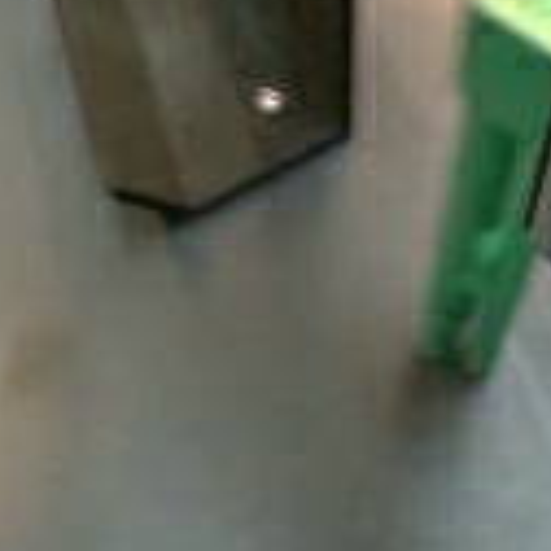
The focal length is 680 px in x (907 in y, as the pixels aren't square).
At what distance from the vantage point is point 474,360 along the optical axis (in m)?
0.261

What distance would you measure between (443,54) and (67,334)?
0.634 ft

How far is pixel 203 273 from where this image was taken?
0.952 feet

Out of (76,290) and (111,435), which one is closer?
(111,435)

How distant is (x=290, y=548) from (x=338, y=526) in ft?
0.058

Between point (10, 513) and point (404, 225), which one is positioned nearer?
point (10, 513)

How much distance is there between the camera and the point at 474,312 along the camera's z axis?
0.273m

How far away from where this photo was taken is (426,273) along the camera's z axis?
282 millimetres

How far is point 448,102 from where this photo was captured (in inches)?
12.24

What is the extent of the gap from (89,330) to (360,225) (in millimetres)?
114

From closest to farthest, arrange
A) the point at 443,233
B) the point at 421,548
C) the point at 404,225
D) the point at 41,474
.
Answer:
the point at 443,233 < the point at 421,548 < the point at 41,474 < the point at 404,225

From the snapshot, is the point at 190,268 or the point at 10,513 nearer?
the point at 10,513

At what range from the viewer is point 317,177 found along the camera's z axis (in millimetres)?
302

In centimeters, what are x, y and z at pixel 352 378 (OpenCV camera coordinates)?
(3.0, 3.0, 26.9)

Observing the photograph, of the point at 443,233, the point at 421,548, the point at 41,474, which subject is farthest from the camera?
the point at 41,474

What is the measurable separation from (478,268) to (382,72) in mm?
124

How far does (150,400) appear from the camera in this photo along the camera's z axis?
274 mm

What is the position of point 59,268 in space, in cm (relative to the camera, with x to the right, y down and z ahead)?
(-8.8, -0.3, 29.7)

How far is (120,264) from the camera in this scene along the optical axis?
0.295 m

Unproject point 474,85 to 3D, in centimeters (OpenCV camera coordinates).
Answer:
(4.7, -3.4, 15.5)

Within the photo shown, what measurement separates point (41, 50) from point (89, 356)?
12.7 centimetres

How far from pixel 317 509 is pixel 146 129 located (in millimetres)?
138

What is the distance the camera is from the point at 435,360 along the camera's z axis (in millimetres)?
267
